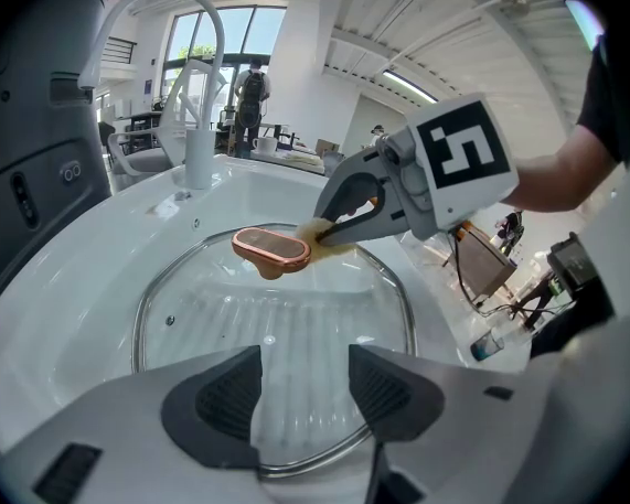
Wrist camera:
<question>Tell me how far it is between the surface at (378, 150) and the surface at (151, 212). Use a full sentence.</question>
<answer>In the real scene, the surface at (378, 150) and the surface at (151, 212) are separated by 31.0 cm, point to point.</answer>
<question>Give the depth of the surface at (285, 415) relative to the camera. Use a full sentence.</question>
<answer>The camera is separated from the surface at (285, 415) by 9.3 cm.</answer>
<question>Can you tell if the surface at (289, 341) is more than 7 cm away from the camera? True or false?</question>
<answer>True</answer>
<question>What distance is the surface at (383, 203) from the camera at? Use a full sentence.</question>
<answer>From the lens, the surface at (383, 203) is about 15.6 cm away.</answer>
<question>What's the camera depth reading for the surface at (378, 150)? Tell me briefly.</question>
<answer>The surface at (378, 150) sits 14.8 cm from the camera.</answer>
